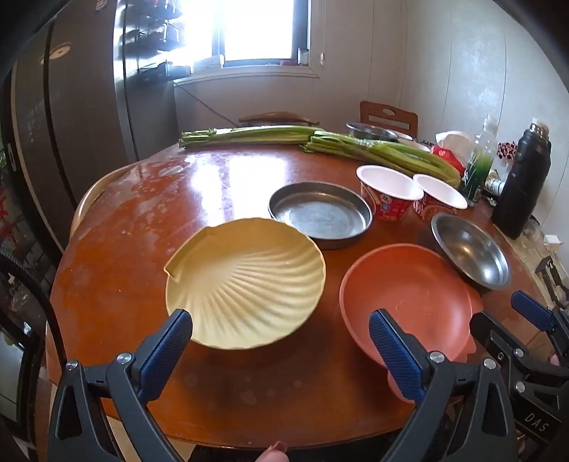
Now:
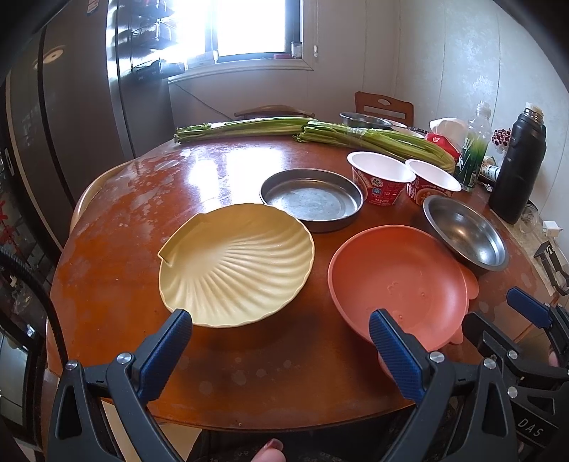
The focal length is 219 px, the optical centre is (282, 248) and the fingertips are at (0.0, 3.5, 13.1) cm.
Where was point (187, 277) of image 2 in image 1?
[194, 294]
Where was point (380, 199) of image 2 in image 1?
[388, 215]
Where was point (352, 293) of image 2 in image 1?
[362, 312]
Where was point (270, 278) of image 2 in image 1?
[281, 297]
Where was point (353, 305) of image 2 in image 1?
[363, 325]
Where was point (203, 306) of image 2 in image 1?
[212, 324]
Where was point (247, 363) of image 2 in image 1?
[256, 383]
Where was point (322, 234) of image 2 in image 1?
[331, 251]
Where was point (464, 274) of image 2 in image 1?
[469, 293]
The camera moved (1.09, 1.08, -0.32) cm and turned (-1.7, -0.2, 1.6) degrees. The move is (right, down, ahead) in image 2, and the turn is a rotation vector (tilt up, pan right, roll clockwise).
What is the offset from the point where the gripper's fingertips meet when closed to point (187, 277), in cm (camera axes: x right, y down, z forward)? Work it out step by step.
In image 1: (194, 294)
Lens distortion: small
Without the rotation = (194, 294) rotated by (1.7, 0.2, -1.6) degrees = (197, 290)
Parallax in y = 290 - 277 = 13 px
Pixels from centre = 290 - 248 = 42 px
Depth = (focal length × move down - pixels from centre × move ahead) / parallax = (219 × 1.08 - 42 × (-0.32)) / 13 = (236.52 - (-13.44)) / 13 = 249.96 / 13 = 19.2 cm
Right of the camera ≈ -9.0 cm
Down from the camera ≈ 2.8 cm
Offset = (right, down, depth) - fingertips = (-9.0, 2.8, 19.2) - (0.0, 3.5, 13.1) = (-9.0, -0.7, 6.1) cm
Between the fingers? no
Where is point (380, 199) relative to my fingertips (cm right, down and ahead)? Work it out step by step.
In image 1: (388, 215)
Lens distortion: small
Without the rotation = (388, 215) rotated by (1.7, 0.2, -1.6) degrees = (388, 205)
Parallax in x = 388 - 380 = 8 px, too small to triangulate
Depth ≈ 28.6 cm
Right of the camera ≈ 14.1 cm
Down from the camera ≈ -7.0 cm
Offset = (right, down, depth) - fingertips = (14.1, -7.0, 28.6) - (0.0, 3.5, 13.1) = (14.1, -10.5, 15.5) cm
Between the fingers? no
